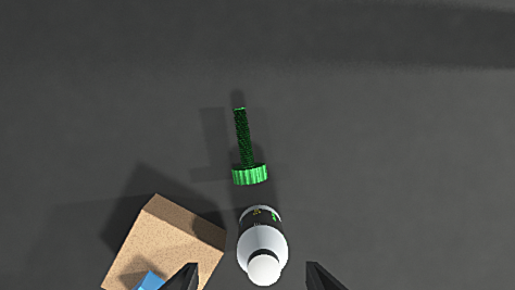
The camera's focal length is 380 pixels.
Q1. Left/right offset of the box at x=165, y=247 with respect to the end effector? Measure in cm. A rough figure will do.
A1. 9 centimeters to the left.

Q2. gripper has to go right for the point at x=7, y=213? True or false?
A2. False.

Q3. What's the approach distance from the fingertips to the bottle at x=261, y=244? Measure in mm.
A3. About 235 millimeters.

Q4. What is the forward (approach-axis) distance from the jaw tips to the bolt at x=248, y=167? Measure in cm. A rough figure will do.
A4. About 30 centimeters.

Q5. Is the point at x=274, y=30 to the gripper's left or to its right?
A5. Right.

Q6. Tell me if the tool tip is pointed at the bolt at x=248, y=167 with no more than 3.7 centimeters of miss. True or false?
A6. True.

